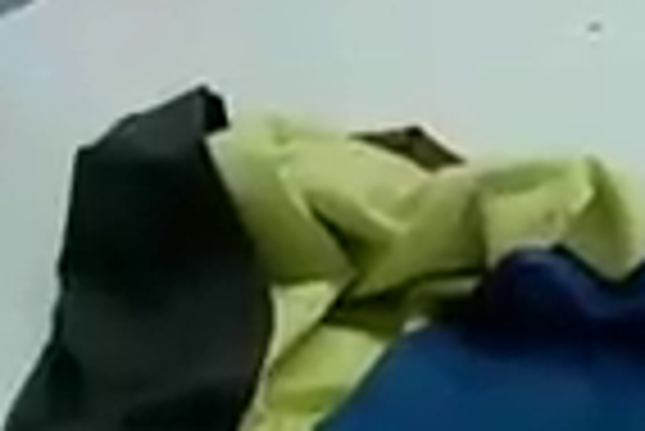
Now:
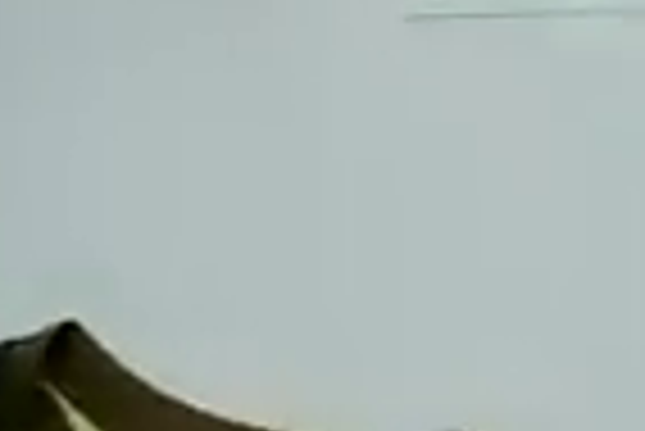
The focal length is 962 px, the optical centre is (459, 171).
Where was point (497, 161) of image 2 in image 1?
out of view
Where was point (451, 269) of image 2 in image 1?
[630, 150]
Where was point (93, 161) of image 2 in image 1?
[367, 79]
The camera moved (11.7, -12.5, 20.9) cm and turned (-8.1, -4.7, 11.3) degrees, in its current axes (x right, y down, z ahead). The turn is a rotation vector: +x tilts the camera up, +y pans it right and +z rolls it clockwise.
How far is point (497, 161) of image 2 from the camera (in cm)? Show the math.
Match in image 1: out of view, so can't triangulate
Depth ≈ 29.1 cm
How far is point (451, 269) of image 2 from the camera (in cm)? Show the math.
Match in image 1: (630, 150)
Lens distortion: small
Without the rotation = (630, 150) rotated by (8.1, 4.7, -11.3) degrees = (694, -31)
Shift in y = -31 − 269 = -300 px
Pixels from centre = -31 − 171 = -202 px
Depth = (focal length × move down − pixels from centre × move ahead) / shift = (962 × (-12.5) − (-202) × 20.9) / (-300) = (-12025 − (-4221.8)) / (-300) = -7803.2 / (-300) = 26.0 cm
